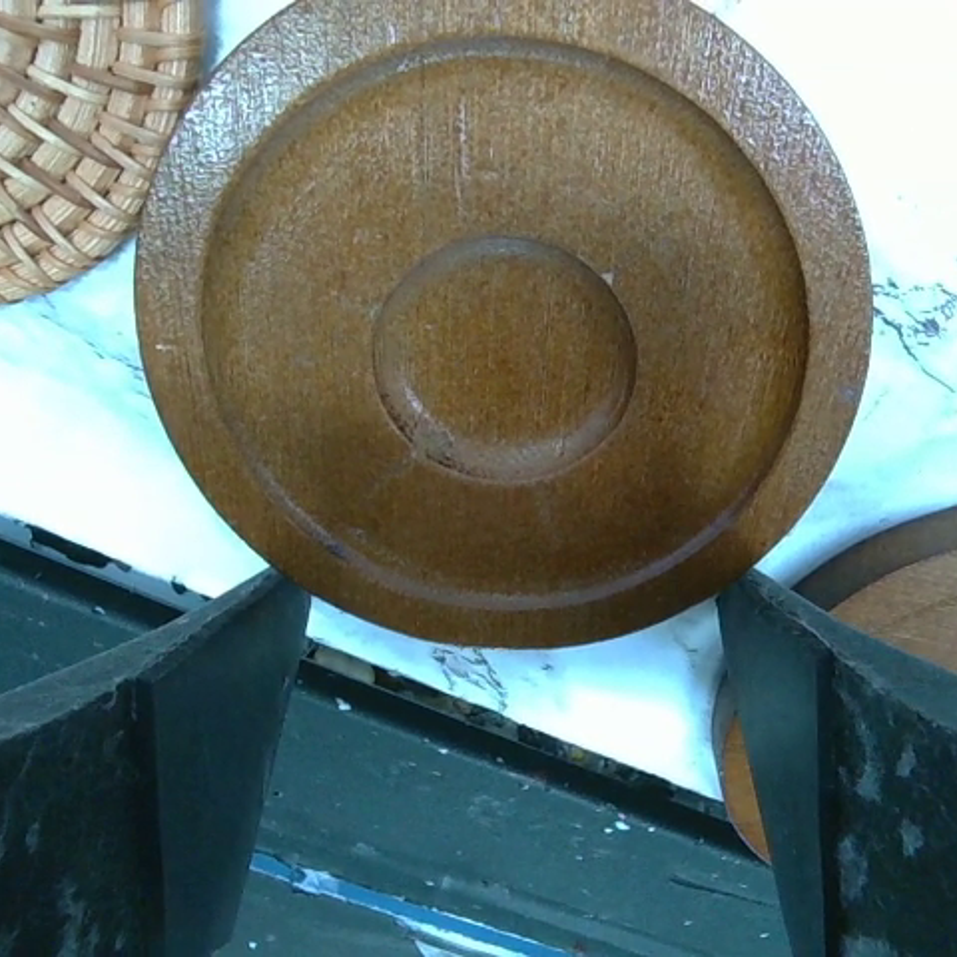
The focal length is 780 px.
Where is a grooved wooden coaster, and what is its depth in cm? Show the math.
Pixel: (505, 294)
Edge pixels: (140, 322), (868, 322)
Apparent size = 868 - 140 = 728 px
Actual size ≈ 10.6 cm
Distance from the camera = focal length · actual size / apparent size = 780 · 10.6 / 728 = 11.4 cm
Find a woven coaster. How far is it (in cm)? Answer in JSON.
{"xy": [36, 108], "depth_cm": 10.6}
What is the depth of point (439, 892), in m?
0.206
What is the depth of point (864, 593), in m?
0.138
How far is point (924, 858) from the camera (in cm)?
7.2
